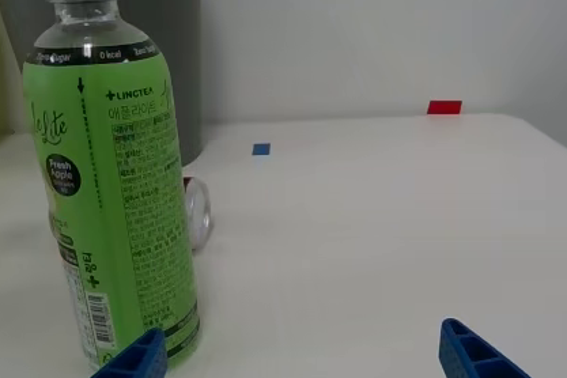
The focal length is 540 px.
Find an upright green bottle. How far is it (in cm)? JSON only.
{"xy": [108, 197], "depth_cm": 23.0}
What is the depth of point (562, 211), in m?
0.44
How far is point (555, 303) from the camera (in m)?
0.33
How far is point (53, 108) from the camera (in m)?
0.21
